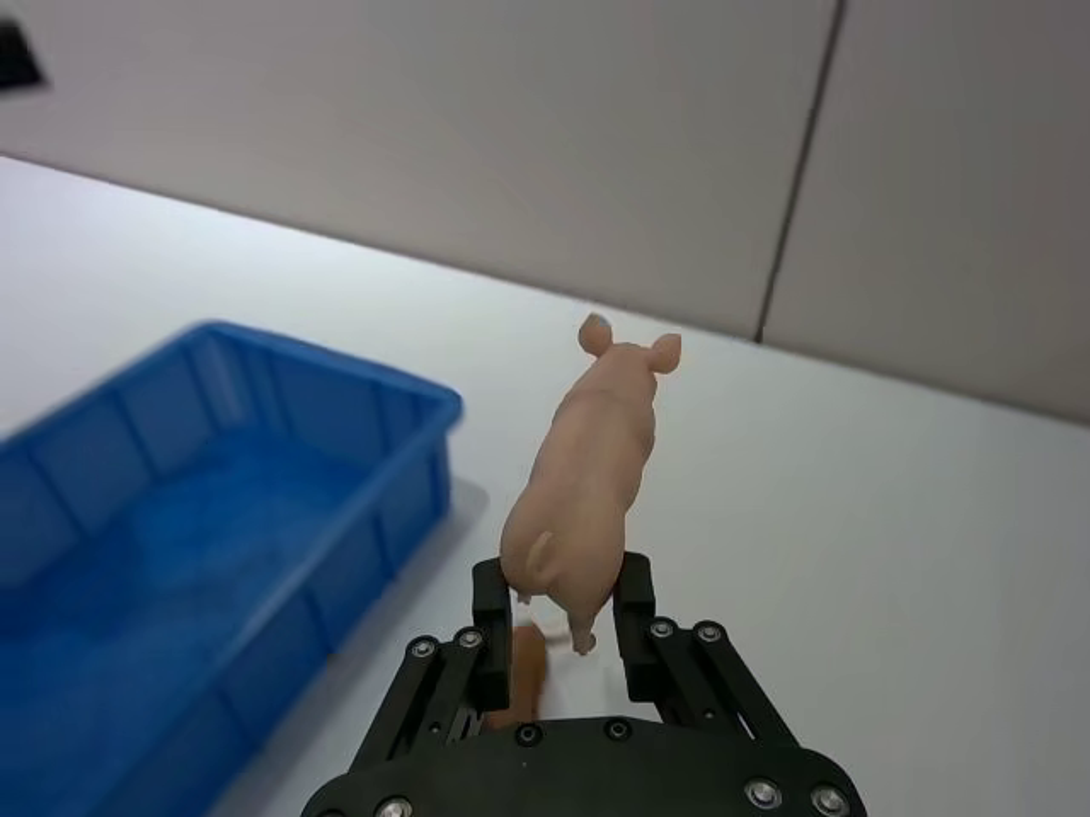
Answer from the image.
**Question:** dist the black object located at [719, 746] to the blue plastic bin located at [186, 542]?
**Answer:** 33.3 cm

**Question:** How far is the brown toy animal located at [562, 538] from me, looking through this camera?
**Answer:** 14.6 cm

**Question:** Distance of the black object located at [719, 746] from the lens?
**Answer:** 9.3 cm

